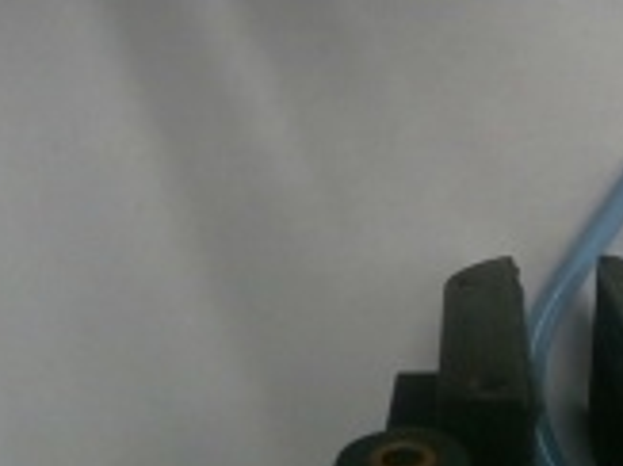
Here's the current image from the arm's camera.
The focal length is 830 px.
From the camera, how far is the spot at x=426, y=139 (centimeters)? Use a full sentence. Along the camera's viewing axis, the spot at x=426, y=139 is 13.0 cm out.
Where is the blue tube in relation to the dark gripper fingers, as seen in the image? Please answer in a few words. Between the two fingers
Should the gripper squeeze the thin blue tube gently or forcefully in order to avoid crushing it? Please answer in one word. Gently
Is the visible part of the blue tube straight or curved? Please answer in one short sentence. The visible part of the blue tube is curved.
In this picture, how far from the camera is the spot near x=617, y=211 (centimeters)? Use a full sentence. The spot near x=617, y=211 has a depth from the camera of 11.5 cm.
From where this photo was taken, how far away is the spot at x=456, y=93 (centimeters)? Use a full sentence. Along the camera's viewing axis, the spot at x=456, y=93 is 13.2 cm out.
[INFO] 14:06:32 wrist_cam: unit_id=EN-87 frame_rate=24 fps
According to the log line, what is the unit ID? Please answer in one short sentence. The unit ID is EN-87.
